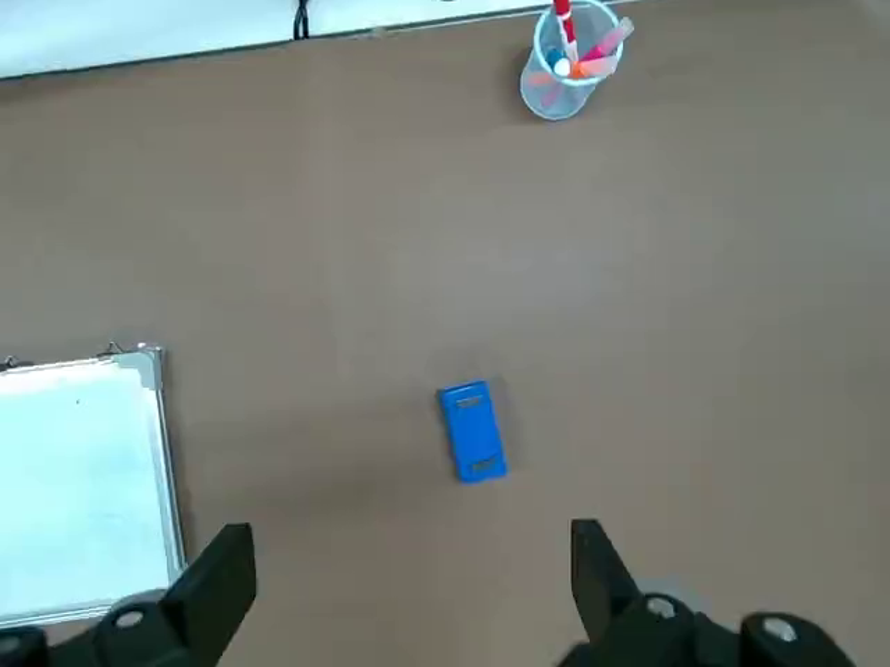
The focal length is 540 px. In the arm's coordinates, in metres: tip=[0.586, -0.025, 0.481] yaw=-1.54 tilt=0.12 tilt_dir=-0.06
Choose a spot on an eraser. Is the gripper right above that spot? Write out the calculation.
Eraser: pixel (472, 432)
Spot straight below the gripper: (436, 385)
Gap right in the picture: about 0.039 m
Gap up in the picture: about -0.050 m
Picture right, in the arm's axes = (cos(yaw), sin(yaw)) = (cos(-1.54), sin(-1.54)) = (0.031, -1.000)
Picture up, in the arm's axes = (-sin(yaw), cos(yaw)) = (1.000, 0.031)
Move = gap right * picture right + gap up * picture up = 0.039 * (0.031, -1.000) + (-0.050) * (1.000, 0.031) = (-0.049, -0.041) m
Goal = tip + move = (0.586, -0.025) + (-0.049, -0.041) = (0.537, -0.066) m
Distance to move = sqrt((-0.049)^2 + (-0.041)^2) = 0.064 m
Lined up (within 0.02 m)? 0.064 >= 0.02, so no
